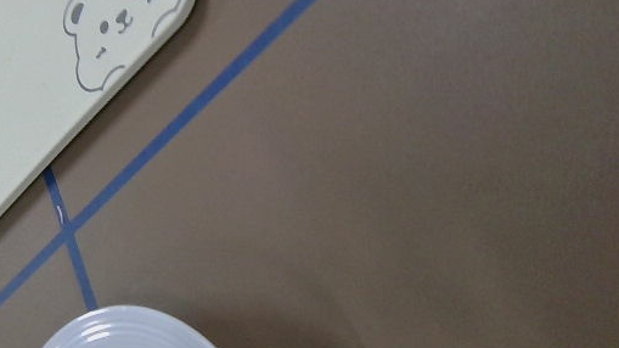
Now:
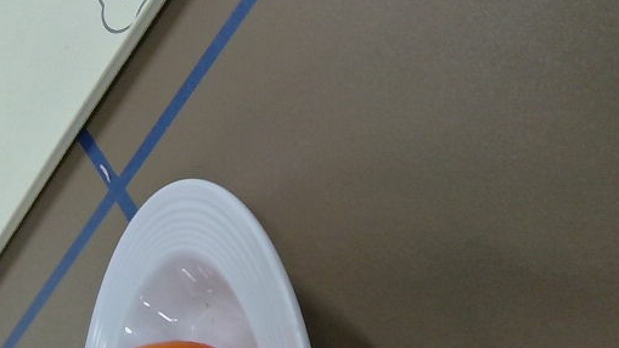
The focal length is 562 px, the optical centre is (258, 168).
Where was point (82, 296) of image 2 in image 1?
[28, 312]
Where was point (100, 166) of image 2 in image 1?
[57, 206]
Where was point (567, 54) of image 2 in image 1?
[398, 263]
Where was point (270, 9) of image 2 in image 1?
[207, 125]
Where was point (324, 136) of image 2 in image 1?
[224, 255]
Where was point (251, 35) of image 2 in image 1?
[188, 142]
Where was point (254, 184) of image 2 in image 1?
[169, 273]
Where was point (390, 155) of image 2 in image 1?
[267, 291]
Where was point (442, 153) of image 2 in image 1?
[300, 305]
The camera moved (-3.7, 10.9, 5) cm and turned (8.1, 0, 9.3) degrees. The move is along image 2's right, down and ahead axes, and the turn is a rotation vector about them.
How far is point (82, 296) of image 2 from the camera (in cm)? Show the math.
In image 1: (28, 312)
Lens distortion: small
Without the rotation = (28, 312) rotated by (-8.1, 0, -9.3) degrees = (50, 438)
Disparity in y = 438 − 296 = 142 px
Pixels from centre = 438 − 168 = 270 px
Depth = (focal length × move down − pixels from centre × move ahead) / disparity = (562 × 10.9 − 270 × 5) / 142 = (6125.8 − 1350) / 142 = 4775.8 / 142 = 33.6 cm
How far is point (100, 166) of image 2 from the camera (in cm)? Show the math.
In image 1: (57, 206)
Lens distortion: small
Without the rotation = (57, 206) rotated by (-8.1, 0, -9.3) degrees = (68, 320)
Disparity in y = 320 − 166 = 154 px
Pixels from centre = 320 − 168 = 152 px
Depth = (focal length × move down − pixels from centre × move ahead) / disparity = (562 × 10.9 − 152 × 5) / 154 = (6125.8 − 760) / 154 = 5365.8 / 154 = 34.8 cm
